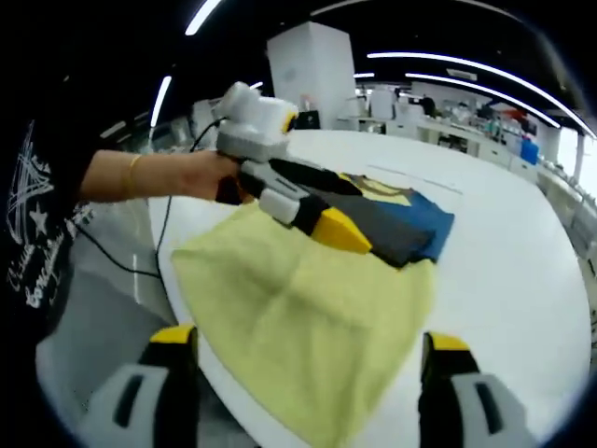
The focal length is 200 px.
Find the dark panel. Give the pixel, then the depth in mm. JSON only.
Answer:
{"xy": [396, 229], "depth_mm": 262}

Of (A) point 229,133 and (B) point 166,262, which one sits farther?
(B) point 166,262

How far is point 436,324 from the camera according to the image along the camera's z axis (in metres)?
0.154

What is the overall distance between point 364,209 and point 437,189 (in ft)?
0.799

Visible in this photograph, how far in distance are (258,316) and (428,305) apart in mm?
184

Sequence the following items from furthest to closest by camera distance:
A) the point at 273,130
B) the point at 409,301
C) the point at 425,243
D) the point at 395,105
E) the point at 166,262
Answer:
the point at 395,105
the point at 166,262
the point at 425,243
the point at 409,301
the point at 273,130

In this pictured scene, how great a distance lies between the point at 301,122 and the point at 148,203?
2539mm

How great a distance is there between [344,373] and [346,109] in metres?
3.086

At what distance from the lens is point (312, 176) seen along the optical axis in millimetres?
235

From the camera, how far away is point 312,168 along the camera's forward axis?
0.760 ft

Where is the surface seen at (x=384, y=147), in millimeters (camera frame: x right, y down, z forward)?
(322, -377, 702)

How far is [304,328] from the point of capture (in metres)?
0.181

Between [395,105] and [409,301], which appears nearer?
[409,301]

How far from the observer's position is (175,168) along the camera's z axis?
0.569 ft

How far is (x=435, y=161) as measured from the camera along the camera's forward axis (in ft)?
1.826

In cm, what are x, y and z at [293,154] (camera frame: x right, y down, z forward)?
(-5.3, -33.5, 72.4)

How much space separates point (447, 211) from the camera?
1.024 feet

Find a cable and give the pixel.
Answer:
(131, 271)

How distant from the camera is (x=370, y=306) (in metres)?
0.187
